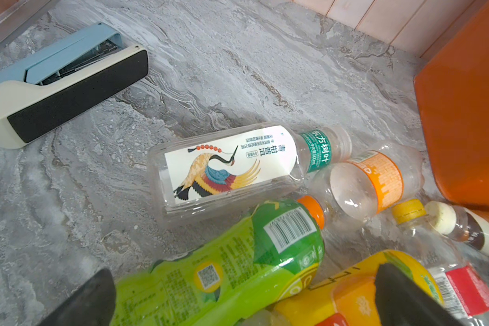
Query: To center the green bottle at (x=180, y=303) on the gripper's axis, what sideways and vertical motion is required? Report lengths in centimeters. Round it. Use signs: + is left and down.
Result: (4, 7)
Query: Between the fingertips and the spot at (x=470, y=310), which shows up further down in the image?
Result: the spot at (x=470, y=310)
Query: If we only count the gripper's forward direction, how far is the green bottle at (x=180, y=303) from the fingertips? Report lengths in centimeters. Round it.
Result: 4
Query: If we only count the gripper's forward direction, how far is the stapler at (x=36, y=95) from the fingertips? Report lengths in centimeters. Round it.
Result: 15
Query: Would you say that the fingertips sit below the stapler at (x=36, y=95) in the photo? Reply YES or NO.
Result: YES
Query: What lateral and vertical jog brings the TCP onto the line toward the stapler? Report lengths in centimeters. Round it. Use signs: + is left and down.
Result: (17, -1)
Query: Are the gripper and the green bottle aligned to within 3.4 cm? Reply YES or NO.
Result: NO
